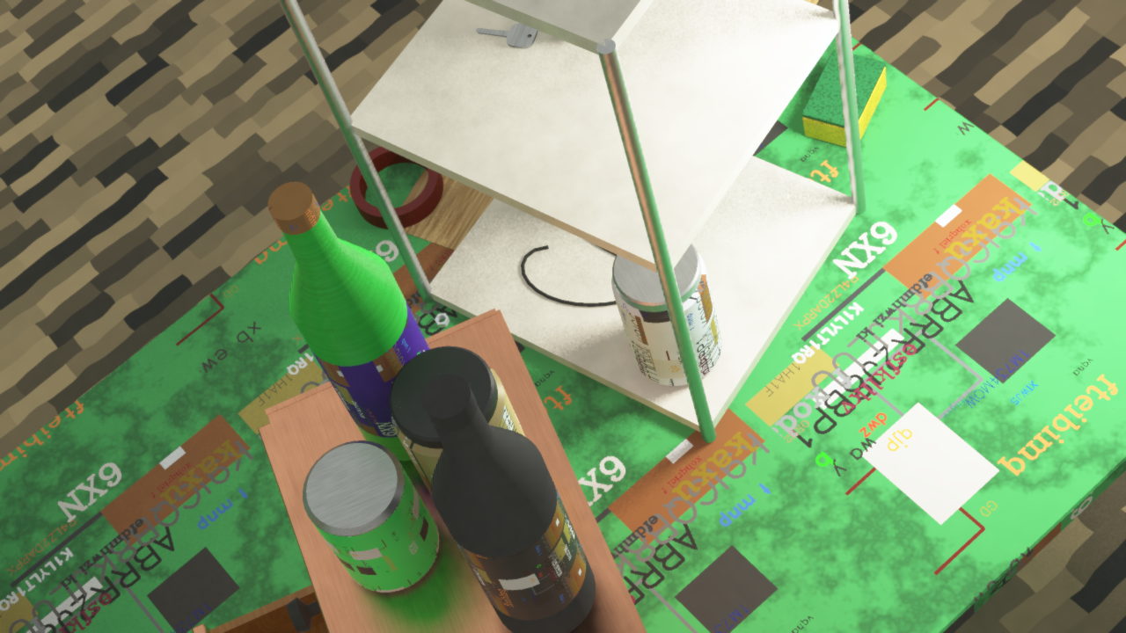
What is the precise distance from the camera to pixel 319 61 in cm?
160.1

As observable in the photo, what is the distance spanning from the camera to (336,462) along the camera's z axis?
1324 millimetres

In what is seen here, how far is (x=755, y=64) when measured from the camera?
163.0cm

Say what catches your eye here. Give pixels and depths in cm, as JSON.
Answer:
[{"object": "bottle", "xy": [347, 313], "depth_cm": 127.3}, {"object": "jar", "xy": [654, 320], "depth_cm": 170.3}]

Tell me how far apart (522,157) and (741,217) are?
351 millimetres

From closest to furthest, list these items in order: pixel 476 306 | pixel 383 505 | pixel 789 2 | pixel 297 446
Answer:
pixel 383 505 → pixel 297 446 → pixel 789 2 → pixel 476 306

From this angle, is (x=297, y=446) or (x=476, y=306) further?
(x=476, y=306)

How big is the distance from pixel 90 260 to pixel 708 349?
145.9 centimetres

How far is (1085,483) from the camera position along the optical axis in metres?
1.702

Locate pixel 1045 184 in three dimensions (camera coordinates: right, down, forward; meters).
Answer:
(0.482, -0.132, 1.872)

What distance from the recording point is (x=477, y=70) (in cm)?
168.5

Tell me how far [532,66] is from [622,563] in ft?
1.532

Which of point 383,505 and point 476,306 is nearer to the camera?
point 383,505

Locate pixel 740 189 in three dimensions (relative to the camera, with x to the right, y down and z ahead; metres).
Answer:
(0.181, -0.130, 1.918)

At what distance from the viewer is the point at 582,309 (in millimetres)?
1879

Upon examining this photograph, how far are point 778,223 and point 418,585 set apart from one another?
2.184 ft

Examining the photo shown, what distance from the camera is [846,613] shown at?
168.1 cm

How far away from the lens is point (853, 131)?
177.5 centimetres
